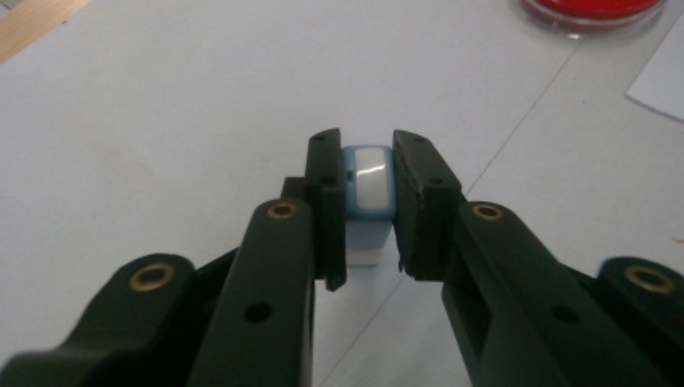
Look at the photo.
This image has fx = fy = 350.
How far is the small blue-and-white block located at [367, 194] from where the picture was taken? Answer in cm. About 11 cm.
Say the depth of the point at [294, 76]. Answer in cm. About 20 cm.
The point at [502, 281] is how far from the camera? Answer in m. About 0.06 m.
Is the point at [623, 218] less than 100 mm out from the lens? No.
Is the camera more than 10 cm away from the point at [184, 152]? Yes.
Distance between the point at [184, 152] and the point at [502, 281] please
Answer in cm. About 18 cm.
